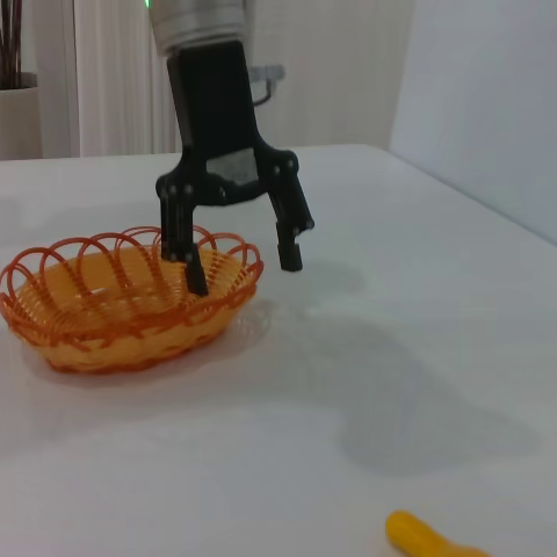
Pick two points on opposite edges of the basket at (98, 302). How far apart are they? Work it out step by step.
Real size ≈ 16.1 cm
Edges: (5, 321), (257, 279)
Apparent size = sqrt((257 - 5)^2 + (321 - 279)^2) = 255 px
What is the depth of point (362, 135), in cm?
101.7
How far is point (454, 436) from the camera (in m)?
0.388
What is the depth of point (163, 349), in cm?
43.3
